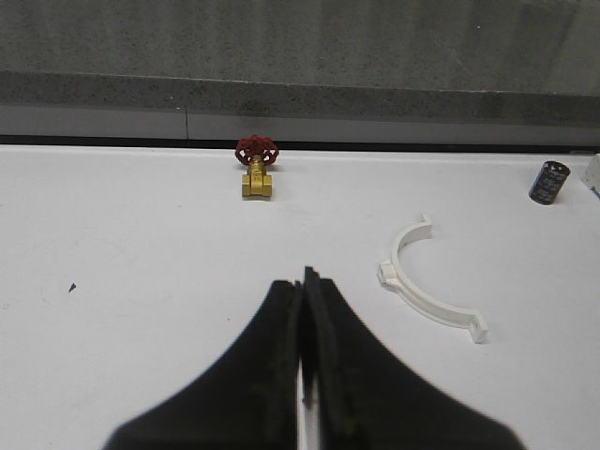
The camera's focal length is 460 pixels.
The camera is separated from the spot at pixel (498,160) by 63.1 cm.
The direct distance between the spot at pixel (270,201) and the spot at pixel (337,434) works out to 46.8 cm.
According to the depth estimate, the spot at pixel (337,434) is 6.4 cm from the camera.
